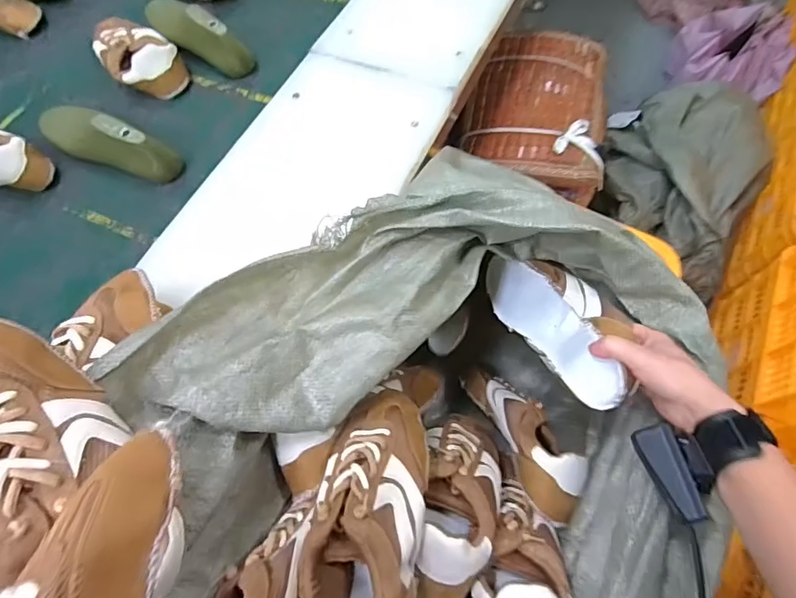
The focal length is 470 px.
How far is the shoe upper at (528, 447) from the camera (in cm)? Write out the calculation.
Edge pixels: (468, 371), (569, 522)
Real size ≈ 22.3 cm
Size in pixels = √((569 − 468)² + (522 − 371)²) = 182 px
Distance from the camera = focal length × real size ÷ size in pixels = 470 × 22.3 ÷ 182 = 57.6 cm
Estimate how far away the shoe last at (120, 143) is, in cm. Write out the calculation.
Edge pixels: (38, 119), (184, 164)
Real size ≈ 21.8 cm
Size in pixels = √((184 − 38)² + (164 − 119)²) = 153 px
Distance from the camera = focal length × real size ÷ size in pixels = 470 × 21.8 ÷ 153 = 67.0 cm
